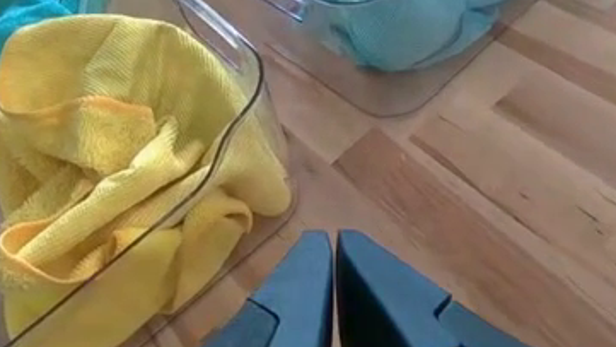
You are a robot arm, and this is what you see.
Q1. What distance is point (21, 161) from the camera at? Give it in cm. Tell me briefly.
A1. Point (21, 161) sits about 30.7 centimeters away.

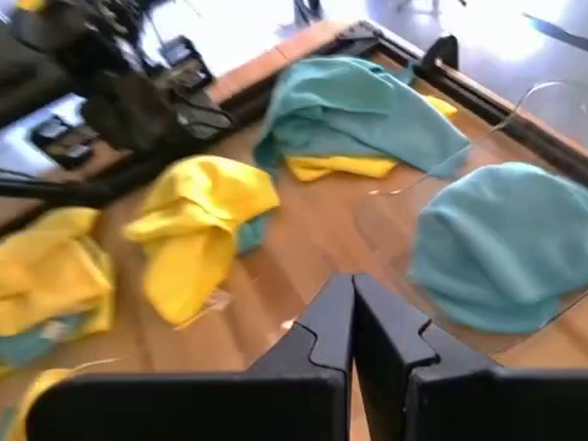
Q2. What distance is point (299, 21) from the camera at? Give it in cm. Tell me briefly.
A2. Point (299, 21) sits about 255.0 centimeters away.

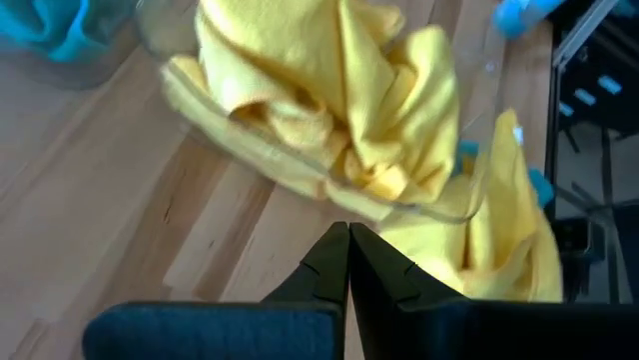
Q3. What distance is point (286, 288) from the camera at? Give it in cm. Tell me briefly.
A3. Point (286, 288) sits about 6.3 centimeters away.

